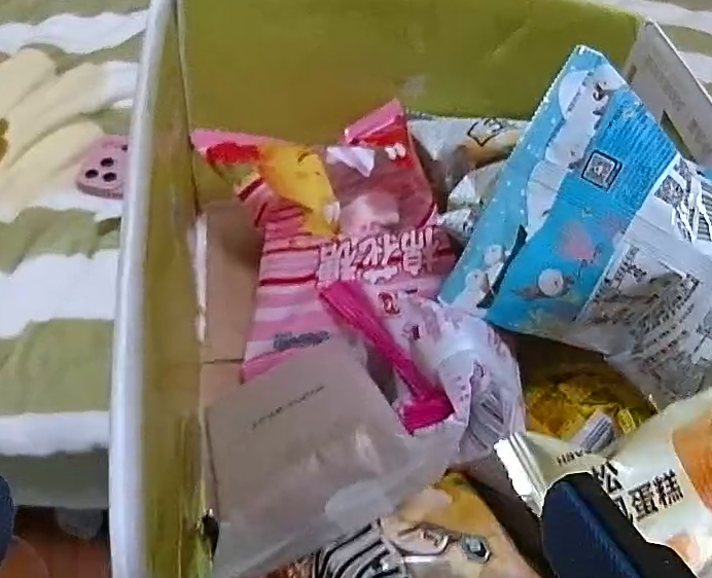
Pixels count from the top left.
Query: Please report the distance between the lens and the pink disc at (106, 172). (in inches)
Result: 23.0 inches
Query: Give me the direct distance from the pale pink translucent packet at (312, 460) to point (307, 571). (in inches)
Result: 1.7 inches
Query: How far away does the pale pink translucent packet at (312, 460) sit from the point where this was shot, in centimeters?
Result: 21.3 centimeters
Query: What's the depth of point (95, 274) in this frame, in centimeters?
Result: 51.7 centimeters
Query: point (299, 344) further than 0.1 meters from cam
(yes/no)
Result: yes
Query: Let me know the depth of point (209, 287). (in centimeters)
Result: 31.7 centimeters
